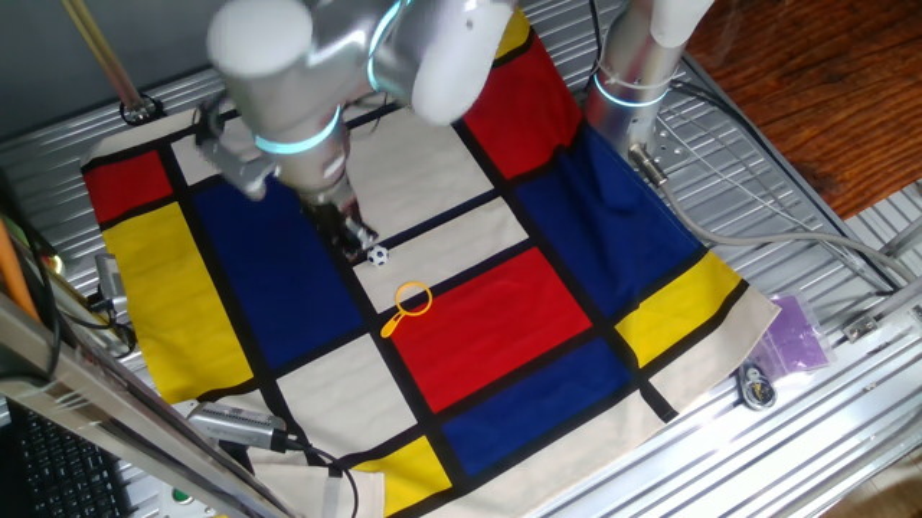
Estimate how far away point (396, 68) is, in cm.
62.3
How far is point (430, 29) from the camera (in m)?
0.606
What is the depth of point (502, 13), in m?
0.615
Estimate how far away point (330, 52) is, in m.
0.616
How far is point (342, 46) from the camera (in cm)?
61.9
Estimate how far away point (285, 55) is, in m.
0.586
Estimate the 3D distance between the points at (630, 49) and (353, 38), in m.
0.523
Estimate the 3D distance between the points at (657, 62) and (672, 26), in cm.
7.8
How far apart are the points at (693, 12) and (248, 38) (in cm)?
63.4
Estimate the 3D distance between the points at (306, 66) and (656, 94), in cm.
65.0
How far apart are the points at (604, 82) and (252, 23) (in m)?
0.666
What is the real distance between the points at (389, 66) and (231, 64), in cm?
14.2
